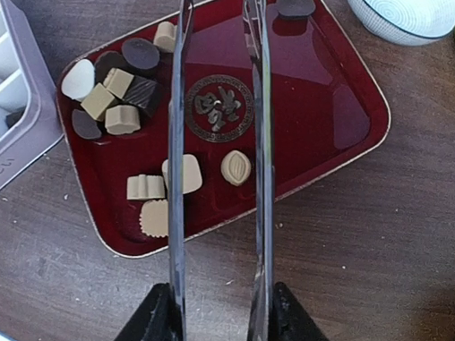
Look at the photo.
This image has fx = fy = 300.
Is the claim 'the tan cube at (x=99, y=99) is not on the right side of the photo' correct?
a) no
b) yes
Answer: b
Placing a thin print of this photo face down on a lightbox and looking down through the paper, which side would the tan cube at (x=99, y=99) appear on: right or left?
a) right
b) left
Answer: a
